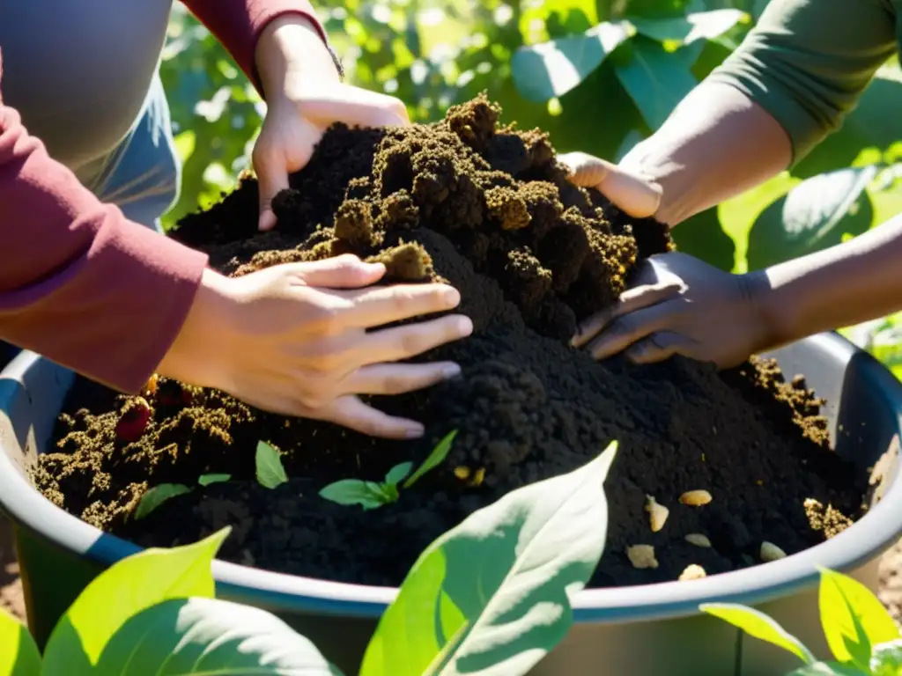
Question: I'd like the distance from the camera to the green leaf @ column 129, row 598. (in centimeters)
Answer: 68.0

Question: I'd like the distance from the camera to the leafy plant @ column 389, row 484. (in centimeters)
Answer: 85.1

Question: I'd like the distance from the camera to the large green leaf @ column 812, row 217. (in centimeters)
Answer: 155.8

